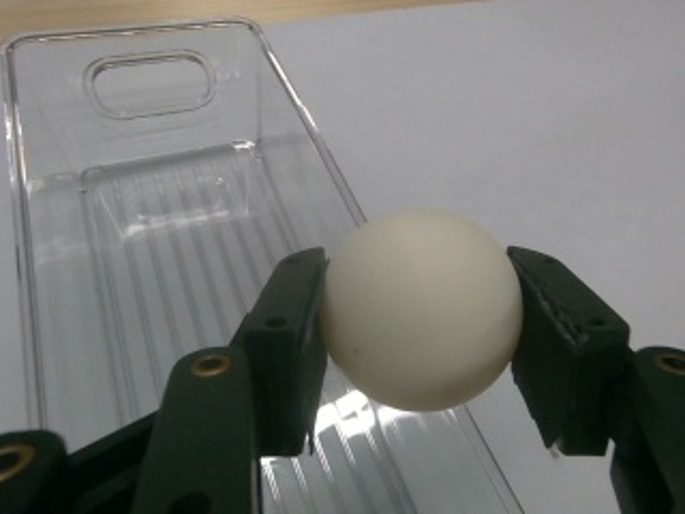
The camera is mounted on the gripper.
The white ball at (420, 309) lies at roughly 7 centimeters from the camera.
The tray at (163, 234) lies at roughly 23 centimeters from the camera.
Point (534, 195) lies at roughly 28 centimeters from the camera.
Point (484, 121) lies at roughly 31 centimeters from the camera.
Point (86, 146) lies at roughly 24 centimeters from the camera.
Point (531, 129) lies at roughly 31 centimeters from the camera.
